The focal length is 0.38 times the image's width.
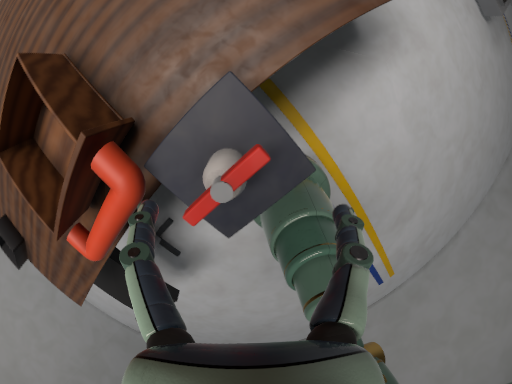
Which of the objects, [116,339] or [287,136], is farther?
[116,339]

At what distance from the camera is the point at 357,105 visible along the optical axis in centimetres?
93.8

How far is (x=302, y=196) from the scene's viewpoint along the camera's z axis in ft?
2.388

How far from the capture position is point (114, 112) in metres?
0.204

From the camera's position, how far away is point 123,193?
6.47 inches

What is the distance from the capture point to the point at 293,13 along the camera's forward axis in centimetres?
17.2

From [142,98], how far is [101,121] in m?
0.067

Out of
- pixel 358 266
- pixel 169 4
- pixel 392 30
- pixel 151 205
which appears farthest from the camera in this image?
pixel 392 30

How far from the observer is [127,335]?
201.0 cm

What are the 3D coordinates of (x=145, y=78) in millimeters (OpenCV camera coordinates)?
(-150, -154, 200)

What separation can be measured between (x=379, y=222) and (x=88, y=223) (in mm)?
1744

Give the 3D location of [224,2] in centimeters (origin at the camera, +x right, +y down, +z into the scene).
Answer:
(-4.1, -24.5, 16.1)

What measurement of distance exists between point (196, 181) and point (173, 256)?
1403 mm

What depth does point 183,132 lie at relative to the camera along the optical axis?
0.589ft

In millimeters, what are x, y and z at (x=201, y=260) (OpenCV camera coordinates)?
(-424, 534, 1396)

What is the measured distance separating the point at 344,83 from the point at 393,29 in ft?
2.008

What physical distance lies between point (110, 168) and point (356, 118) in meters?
1.178

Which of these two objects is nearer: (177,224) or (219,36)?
(219,36)

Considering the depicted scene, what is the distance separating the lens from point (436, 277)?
1.582m

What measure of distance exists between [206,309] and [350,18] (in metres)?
2.292

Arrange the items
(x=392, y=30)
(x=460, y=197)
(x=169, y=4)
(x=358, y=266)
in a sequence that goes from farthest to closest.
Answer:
(x=460, y=197)
(x=392, y=30)
(x=169, y=4)
(x=358, y=266)

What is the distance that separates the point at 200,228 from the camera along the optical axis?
4.114 feet

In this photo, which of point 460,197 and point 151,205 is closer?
point 151,205
